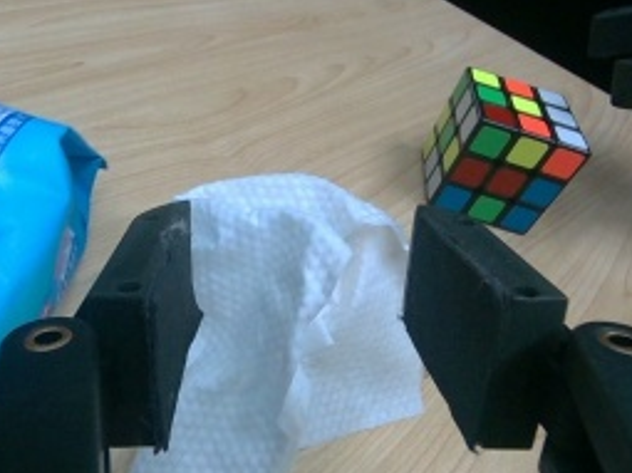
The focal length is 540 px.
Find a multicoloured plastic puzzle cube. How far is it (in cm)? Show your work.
Location: (506, 152)
Opposite edges: (433, 127), (571, 175)
Size in the image = sqrt((571 - 433)^2 + (175 - 127)^2) = 146 px
Actual size ≈ 7.3 cm
Distance = focal length * actual size / size in the image = 540 * 7.3 / 146 = 27.0 cm
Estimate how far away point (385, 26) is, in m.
0.449
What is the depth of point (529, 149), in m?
0.250
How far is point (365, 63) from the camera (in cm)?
39.0
